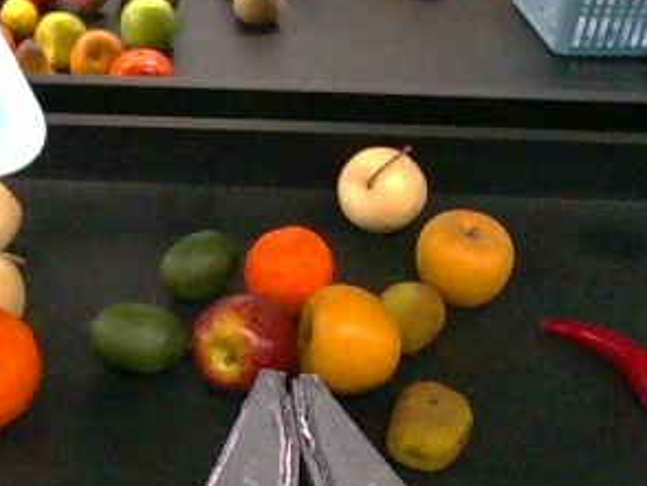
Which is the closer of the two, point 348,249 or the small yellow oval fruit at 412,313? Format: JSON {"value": "small yellow oval fruit at 412,313"}
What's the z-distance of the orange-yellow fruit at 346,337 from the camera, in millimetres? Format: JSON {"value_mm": 692}
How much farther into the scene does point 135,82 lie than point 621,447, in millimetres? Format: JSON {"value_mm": 364}
